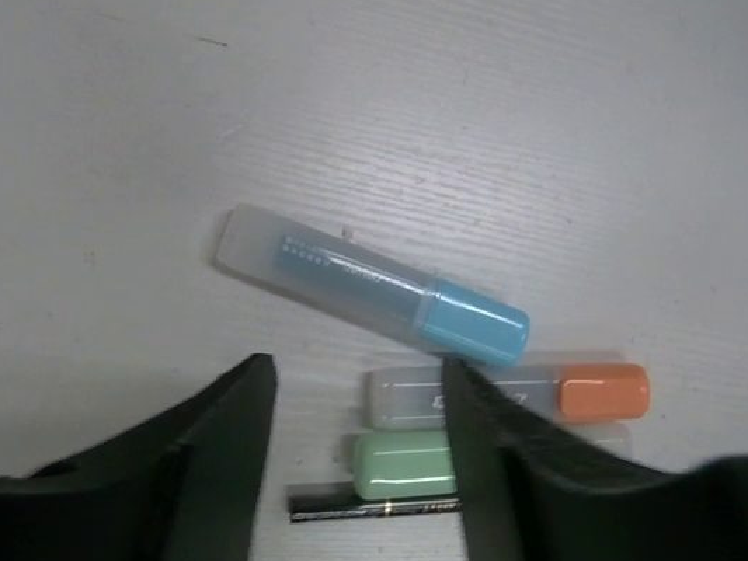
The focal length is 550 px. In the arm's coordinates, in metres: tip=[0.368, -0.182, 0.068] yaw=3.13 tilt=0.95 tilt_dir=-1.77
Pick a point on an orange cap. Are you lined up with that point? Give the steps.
Orange cap: at (599, 391)
Where the gripper would land if lowered straight down: (323, 357)
Gap right in the picture ≈ 0.107 m
Gap up in the picture ≈ -0.015 m
Picture right, in the arm's axes = (cos(yaw), sin(yaw)) = (cos(3.13), sin(3.13)) = (-1.000, 0.012)
Picture up, in the arm's axes = (-sin(yaw), cos(yaw)) = (-0.012, -1.000)
Move = gap right * picture right + gap up * picture up = 0.107 * (-1.000, 0.012) + (-0.015) * (-0.012, -1.000) = (-0.107, 0.016) m
Target = tip + move = (0.368, -0.182) + (-0.107, 0.016) = (0.261, -0.166) m
Distance to move = sqrt((-0.107)^2 + 0.016^2) = 0.108 m
Lined up (within 0.02 m)? 0.108 >= 0.02, so no
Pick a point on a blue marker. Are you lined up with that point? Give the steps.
Blue marker: at (347, 279)
Where the gripper would land if lowered straight down: (323, 357)
Gap right in the picture ≈ 0.006 m
Gap up in the picture ≈ 0.027 m
Picture right, in the arm's axes = (cos(yaw), sin(yaw)) = (cos(3.13), sin(3.13)) = (-1.000, 0.012)
Picture up, in the arm's axes = (-sin(yaw), cos(yaw)) = (-0.012, -1.000)
Move = gap right * picture right + gap up * picture up = 0.006 * (-1.000, 0.012) + 0.027 * (-0.012, -1.000) = (-0.006, -0.027) m
Target = tip + move = (0.368, -0.182) + (-0.006, -0.027) = (0.362, -0.209) m
Distance to move = sqrt((-0.006)^2 + (-0.027)^2) = 0.028 m
Lined up (within 0.02 m)? 0.028 >= 0.02, so no
